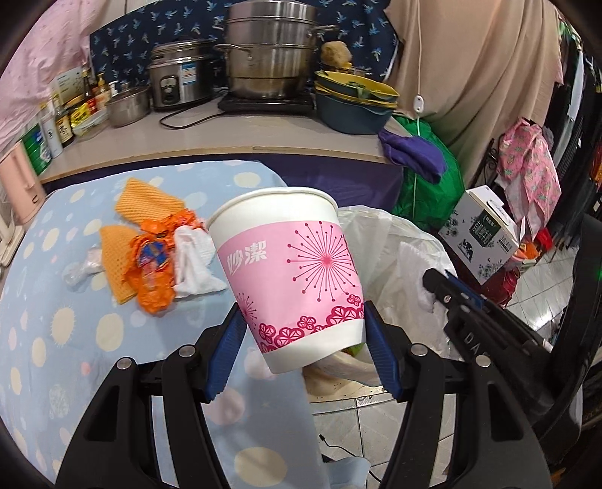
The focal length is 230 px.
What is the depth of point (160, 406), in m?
0.168
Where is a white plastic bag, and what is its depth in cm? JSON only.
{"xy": [391, 253], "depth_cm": 38.8}
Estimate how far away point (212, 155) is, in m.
0.458
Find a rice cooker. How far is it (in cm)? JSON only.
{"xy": [180, 68], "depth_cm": 50.6}
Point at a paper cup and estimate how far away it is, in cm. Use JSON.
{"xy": [283, 252], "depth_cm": 10.2}
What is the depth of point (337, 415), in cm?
73.8
